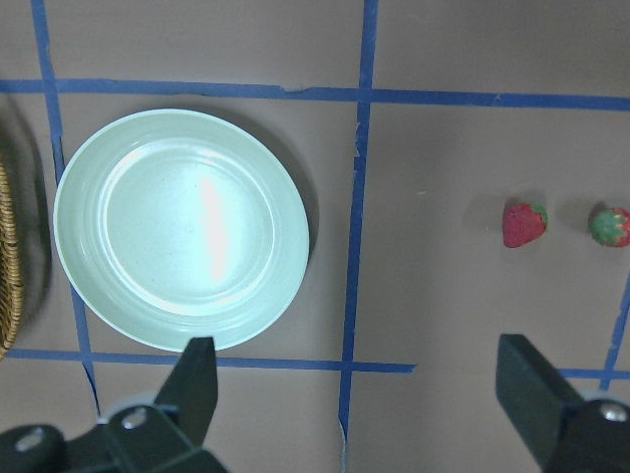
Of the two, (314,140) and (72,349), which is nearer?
(314,140)

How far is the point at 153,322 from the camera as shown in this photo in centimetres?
39.8

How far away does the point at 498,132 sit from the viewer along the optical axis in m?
0.355

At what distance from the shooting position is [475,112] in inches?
13.82

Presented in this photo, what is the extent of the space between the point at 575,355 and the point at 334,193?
26.2cm

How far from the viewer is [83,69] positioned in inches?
13.71

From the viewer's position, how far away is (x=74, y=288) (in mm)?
376

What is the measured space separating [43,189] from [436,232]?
319mm

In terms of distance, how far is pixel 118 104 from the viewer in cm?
35.6

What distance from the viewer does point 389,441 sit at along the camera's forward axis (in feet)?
1.481

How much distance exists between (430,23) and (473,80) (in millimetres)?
52

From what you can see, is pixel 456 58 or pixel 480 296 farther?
pixel 480 296

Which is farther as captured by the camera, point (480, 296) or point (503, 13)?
point (480, 296)

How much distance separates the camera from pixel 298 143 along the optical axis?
14.23 inches

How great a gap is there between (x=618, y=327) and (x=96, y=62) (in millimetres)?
479

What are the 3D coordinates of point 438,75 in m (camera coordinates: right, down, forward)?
(0.091, -0.118, 0.343)

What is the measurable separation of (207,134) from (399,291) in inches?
7.97

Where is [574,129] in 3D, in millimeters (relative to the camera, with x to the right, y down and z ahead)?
(198, -82, 353)

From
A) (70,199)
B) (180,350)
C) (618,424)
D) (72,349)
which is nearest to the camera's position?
(618,424)

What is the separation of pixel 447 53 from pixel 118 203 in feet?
0.903

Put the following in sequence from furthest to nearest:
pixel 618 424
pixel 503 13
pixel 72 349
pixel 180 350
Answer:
pixel 72 349, pixel 180 350, pixel 503 13, pixel 618 424

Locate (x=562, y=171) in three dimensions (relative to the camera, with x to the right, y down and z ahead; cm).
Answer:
(19.4, -5.1, 36.4)

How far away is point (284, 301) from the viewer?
381 millimetres
